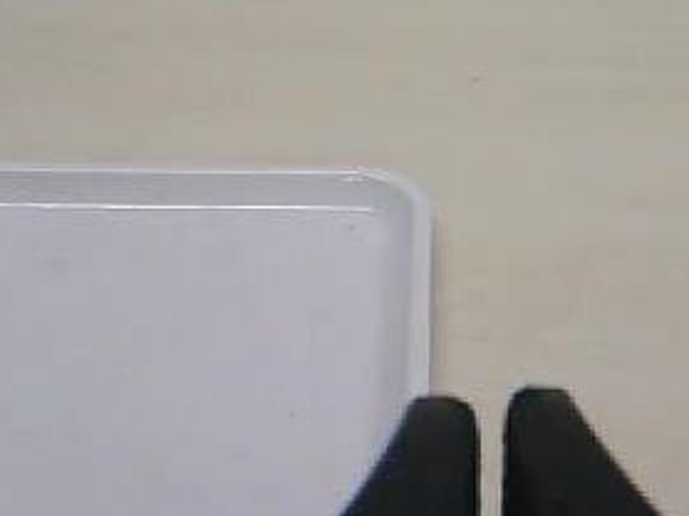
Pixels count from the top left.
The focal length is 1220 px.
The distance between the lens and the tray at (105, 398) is 40 cm.
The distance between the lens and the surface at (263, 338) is 42 cm.
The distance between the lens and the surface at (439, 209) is 48 cm.
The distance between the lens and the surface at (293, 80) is 56 cm.
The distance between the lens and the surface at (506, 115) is 53 cm.
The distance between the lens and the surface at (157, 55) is 58 cm.
